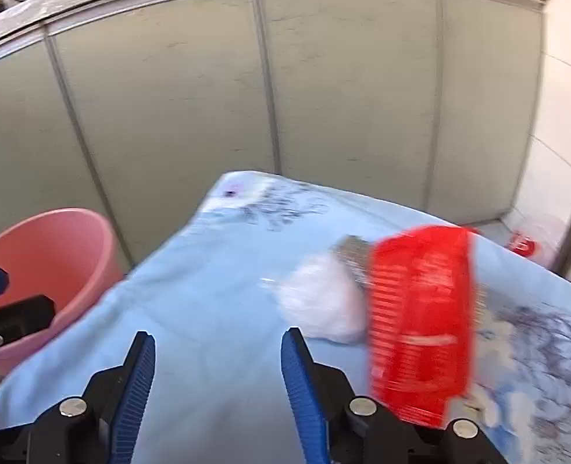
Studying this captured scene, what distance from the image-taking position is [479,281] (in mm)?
272

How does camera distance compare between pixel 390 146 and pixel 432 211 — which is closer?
pixel 390 146

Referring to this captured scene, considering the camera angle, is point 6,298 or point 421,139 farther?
point 421,139

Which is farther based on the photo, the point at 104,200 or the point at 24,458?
the point at 104,200

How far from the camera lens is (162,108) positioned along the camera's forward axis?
2.108 feet

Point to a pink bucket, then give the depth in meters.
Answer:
[42,259], 0.400 meters

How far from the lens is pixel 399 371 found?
6.84 inches

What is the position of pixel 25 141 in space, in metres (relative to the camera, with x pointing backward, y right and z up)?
(-0.596, -0.541, 0.205)

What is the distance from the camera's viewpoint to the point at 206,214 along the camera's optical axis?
0.36m

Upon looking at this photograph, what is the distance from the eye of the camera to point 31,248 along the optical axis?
0.39 m

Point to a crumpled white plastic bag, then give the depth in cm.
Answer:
[318,303], 22.8 cm

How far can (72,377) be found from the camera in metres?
0.22

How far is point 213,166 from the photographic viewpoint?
0.75 meters

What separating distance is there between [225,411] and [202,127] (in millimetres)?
594

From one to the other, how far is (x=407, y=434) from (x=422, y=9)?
79.3cm

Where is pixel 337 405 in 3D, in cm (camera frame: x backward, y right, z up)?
(-7.9, 1.4, -4.1)

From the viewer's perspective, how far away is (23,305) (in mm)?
132

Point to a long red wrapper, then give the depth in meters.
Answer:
(423, 317), 0.172 meters

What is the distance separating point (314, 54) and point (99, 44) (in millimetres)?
409

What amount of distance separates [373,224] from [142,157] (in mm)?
548
